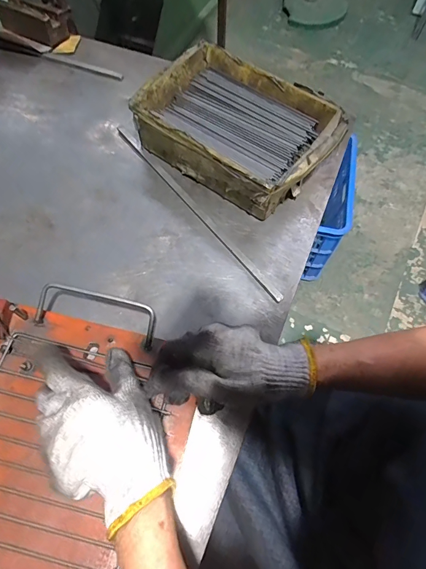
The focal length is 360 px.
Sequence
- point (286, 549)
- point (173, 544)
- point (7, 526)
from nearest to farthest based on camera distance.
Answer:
point (173, 544) → point (7, 526) → point (286, 549)

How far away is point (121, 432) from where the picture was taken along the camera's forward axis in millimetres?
281

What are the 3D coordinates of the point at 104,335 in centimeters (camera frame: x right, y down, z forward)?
(-12.2, 5.7, 40.4)

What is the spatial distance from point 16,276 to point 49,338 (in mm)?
102

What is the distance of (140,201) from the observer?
498 millimetres

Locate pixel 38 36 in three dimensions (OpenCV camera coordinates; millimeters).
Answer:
(-305, -433, 626)

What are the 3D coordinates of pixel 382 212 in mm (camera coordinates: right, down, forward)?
(651, -277, 1373)

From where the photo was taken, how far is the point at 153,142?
1.664 feet

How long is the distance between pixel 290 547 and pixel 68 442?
0.29m

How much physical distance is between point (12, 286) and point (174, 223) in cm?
21.4

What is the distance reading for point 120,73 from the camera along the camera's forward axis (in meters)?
0.61

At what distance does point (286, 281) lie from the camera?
17.86 inches

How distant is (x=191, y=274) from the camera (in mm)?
453

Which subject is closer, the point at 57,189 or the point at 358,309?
the point at 57,189

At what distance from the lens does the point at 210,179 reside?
48.8 cm

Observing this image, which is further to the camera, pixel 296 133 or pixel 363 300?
pixel 363 300

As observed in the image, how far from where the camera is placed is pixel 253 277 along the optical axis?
17.68 inches

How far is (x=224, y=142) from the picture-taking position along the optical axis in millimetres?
493

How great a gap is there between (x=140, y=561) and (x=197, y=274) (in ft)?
0.96

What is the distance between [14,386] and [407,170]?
61.72 inches

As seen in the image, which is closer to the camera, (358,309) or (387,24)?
(358,309)

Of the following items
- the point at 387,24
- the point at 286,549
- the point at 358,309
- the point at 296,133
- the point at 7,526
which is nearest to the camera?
the point at 7,526

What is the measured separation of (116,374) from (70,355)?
8.1 centimetres
